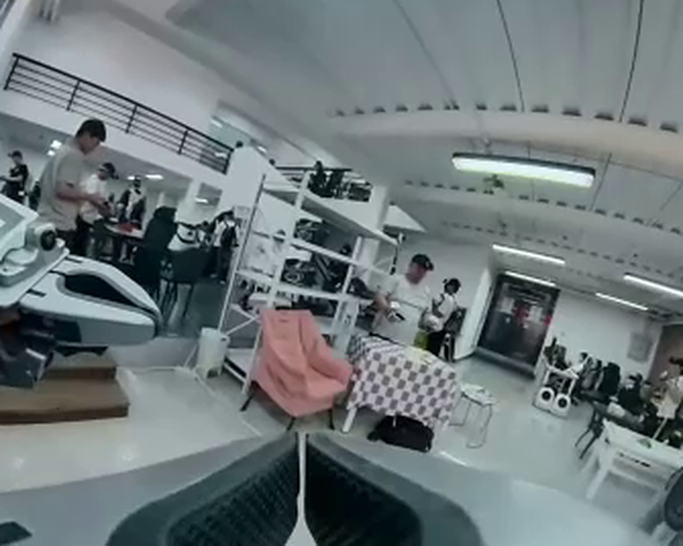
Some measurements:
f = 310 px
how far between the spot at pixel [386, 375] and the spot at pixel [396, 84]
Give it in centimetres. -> A string stretched from the spot at pixel [386, 375] to the spot at pixel [396, 84] would measure 335.2 cm.
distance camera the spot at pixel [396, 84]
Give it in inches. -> From the viewpoint of this photo, the spot at pixel [396, 84] is 131.7 in away.
